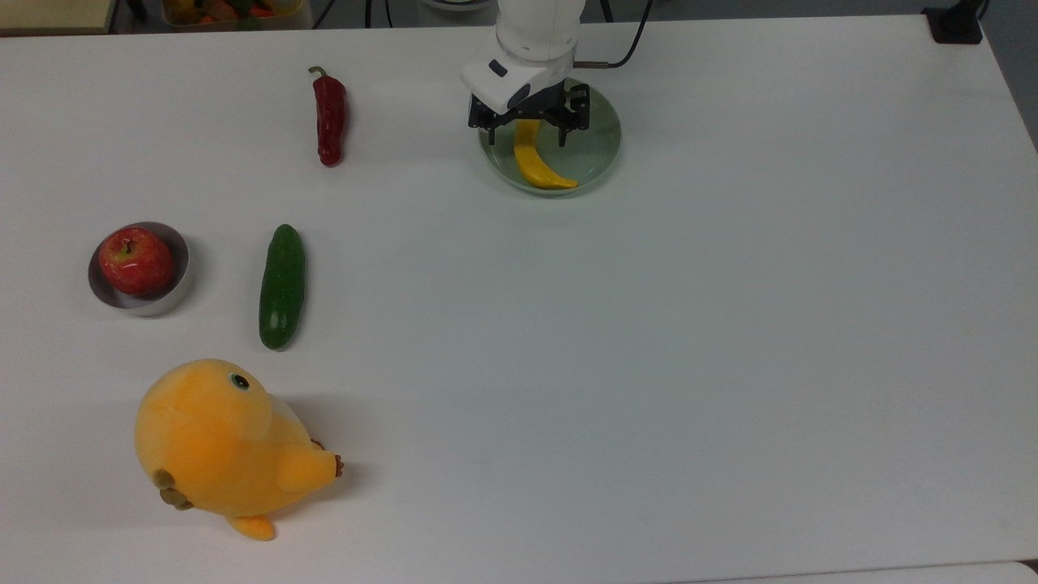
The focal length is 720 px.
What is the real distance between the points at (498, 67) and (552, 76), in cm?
6.1
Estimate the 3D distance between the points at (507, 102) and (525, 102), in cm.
7.2
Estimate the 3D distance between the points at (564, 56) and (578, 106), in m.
0.125
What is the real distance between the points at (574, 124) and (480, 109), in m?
0.123
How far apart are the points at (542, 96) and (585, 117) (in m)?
0.096
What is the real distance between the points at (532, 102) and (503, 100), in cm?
8.0
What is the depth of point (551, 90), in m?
0.805
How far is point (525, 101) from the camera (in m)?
0.817
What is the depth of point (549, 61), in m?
0.742
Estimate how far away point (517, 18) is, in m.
0.690
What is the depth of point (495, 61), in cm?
75.1
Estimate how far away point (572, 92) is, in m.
0.865
